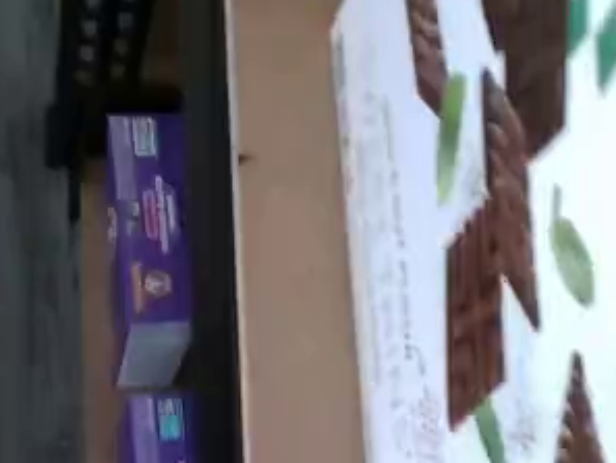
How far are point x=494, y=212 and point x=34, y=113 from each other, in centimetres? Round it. 94 cm
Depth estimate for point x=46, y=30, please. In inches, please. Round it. 45 in
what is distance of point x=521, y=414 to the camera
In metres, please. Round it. 0.21 m
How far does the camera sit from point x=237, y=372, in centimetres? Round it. 31 cm
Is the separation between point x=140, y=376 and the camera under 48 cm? no
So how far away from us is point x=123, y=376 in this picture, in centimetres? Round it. 91 cm
